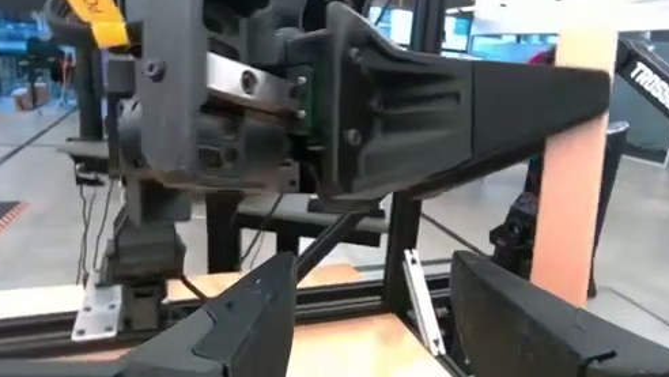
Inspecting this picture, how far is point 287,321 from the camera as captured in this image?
0.092m

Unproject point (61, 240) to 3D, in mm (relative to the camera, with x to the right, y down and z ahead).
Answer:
(-1735, 329, 2755)

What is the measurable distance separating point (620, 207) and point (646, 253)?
119.8 centimetres

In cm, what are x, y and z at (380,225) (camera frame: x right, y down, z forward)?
(9.0, 7.4, 87.8)

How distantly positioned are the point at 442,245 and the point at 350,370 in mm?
2846

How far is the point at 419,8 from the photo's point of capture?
54.7cm

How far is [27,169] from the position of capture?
4.086 m

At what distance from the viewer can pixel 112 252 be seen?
526 millimetres

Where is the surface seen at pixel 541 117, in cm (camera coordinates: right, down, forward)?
(5.5, -1.9, 11.8)

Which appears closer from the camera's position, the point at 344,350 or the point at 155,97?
the point at 155,97

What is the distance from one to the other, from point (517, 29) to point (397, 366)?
5.293 metres

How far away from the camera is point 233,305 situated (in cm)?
7.5

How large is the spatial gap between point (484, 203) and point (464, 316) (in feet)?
14.440

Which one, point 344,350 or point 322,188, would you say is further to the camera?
point 344,350

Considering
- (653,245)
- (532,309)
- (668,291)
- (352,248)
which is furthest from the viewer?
(653,245)

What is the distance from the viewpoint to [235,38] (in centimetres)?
12.9

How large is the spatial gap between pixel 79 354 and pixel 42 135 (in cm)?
517.7

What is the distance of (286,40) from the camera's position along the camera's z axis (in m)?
0.138

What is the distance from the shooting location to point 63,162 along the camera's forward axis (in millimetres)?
4372

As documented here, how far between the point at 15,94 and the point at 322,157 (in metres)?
6.183

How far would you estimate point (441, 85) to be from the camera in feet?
0.422

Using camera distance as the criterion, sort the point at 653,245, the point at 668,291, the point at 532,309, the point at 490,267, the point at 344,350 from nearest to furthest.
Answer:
the point at 532,309 → the point at 490,267 → the point at 344,350 → the point at 668,291 → the point at 653,245

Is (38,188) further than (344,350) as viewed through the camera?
Yes
